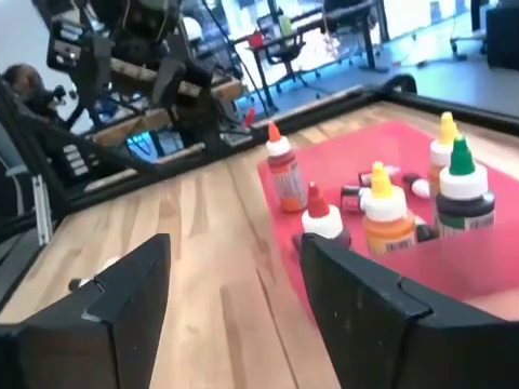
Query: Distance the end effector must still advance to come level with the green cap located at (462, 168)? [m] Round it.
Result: about 0.13 m
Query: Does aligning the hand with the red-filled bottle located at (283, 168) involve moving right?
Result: yes
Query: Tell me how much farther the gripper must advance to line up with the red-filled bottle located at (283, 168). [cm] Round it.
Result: about 32 cm
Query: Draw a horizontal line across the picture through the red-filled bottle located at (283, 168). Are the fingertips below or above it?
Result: below
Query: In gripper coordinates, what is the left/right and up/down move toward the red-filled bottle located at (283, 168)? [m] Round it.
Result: right by 0.08 m / down by 0.06 m
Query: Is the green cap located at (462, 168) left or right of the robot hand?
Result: right
